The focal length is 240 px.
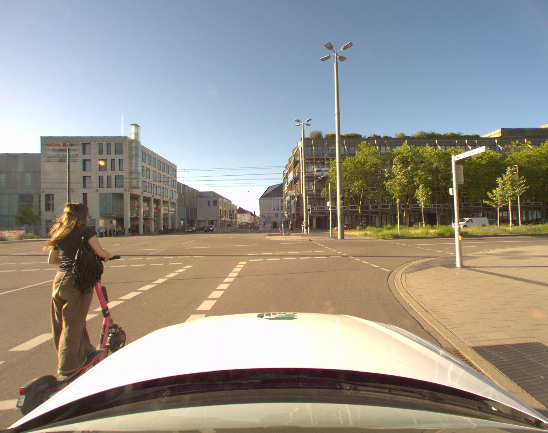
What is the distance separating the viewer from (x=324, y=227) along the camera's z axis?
202ft

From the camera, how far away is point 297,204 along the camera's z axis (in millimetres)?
61393

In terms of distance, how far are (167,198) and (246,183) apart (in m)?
52.8

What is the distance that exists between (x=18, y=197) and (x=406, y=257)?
71.7m

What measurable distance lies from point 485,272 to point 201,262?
9003 mm

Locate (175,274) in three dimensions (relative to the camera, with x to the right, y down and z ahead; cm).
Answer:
(-291, 170, 710)

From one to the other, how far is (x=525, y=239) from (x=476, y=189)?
36355 mm

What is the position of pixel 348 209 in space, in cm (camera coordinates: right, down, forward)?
(1679, -141, 5523)

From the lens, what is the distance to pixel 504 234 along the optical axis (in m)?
19.0

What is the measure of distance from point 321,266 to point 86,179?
60.7 meters

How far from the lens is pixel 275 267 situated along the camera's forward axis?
8.10 metres

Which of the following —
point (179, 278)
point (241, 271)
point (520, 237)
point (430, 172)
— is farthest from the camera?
point (430, 172)

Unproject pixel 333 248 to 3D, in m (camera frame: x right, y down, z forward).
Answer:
(3.19, 1.71, 13.21)

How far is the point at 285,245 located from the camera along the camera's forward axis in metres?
15.1

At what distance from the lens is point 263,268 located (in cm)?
791

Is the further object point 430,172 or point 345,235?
point 430,172

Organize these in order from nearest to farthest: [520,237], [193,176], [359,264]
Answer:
[359,264]
[520,237]
[193,176]

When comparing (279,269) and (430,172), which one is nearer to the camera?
(279,269)

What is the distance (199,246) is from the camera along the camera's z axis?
15.4 metres

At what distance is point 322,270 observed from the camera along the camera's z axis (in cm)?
748

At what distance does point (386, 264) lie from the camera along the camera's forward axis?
841 centimetres

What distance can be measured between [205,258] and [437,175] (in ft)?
206

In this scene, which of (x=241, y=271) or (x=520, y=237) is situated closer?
(x=241, y=271)
